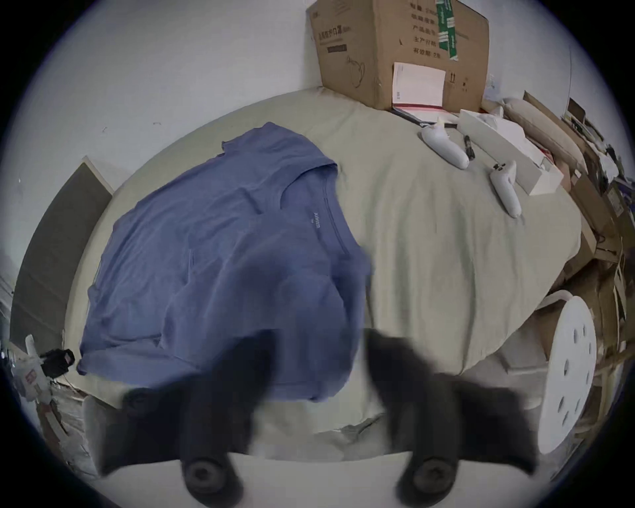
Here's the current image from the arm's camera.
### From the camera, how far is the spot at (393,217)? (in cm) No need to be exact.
It's about 22 cm away.

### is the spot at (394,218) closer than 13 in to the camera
Yep

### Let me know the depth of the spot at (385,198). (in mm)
Somewhere near 235 mm.

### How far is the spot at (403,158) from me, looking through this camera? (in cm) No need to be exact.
It's 28 cm away.

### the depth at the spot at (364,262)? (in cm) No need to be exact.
I'd say 19 cm.

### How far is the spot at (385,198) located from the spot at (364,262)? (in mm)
They're about 103 mm apart.

